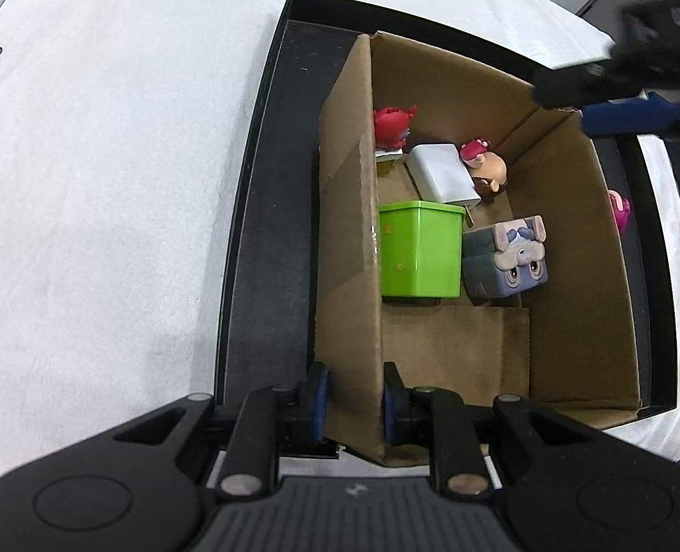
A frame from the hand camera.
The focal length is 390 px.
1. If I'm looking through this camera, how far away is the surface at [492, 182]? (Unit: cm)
25 centimetres
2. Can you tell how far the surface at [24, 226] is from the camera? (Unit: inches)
8 inches
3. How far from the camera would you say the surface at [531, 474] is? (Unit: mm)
58 millimetres
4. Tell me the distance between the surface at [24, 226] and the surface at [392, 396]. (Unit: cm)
26 centimetres
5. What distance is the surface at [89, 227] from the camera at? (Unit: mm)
210 millimetres
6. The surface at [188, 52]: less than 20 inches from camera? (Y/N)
Y
